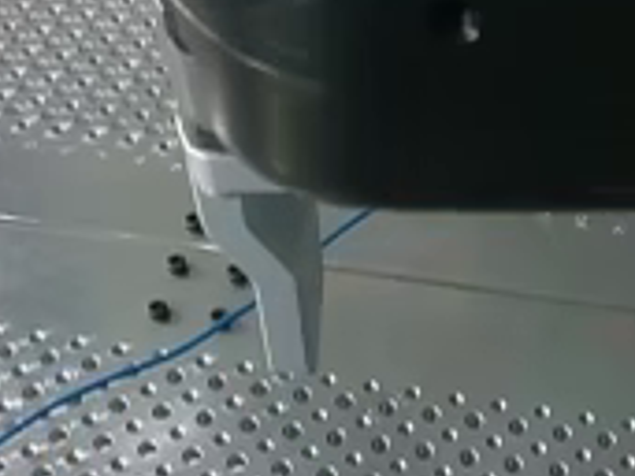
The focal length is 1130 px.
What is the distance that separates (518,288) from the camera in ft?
1.81

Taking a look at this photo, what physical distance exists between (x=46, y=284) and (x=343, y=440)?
17.2cm

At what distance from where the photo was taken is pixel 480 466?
0.48 m

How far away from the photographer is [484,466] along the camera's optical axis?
48.5cm

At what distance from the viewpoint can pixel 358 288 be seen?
556 mm

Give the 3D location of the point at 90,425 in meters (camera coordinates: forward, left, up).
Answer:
(0.510, 0.100, -0.084)

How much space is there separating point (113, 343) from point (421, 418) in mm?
150

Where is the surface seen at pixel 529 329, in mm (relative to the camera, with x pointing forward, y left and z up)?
(535, -102, -44)

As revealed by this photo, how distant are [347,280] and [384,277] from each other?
0.02 meters

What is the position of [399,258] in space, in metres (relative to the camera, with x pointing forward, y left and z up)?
(0.569, -0.041, -0.010)

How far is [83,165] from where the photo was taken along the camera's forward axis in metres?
0.62

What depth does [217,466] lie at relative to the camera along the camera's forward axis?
0.49 m

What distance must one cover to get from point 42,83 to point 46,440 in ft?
0.80

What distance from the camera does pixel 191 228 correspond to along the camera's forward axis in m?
0.59

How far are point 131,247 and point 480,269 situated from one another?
0.579ft

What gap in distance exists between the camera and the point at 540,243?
1.877 ft

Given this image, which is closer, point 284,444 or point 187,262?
point 284,444

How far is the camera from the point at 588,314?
0.54m

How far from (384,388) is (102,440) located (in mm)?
127
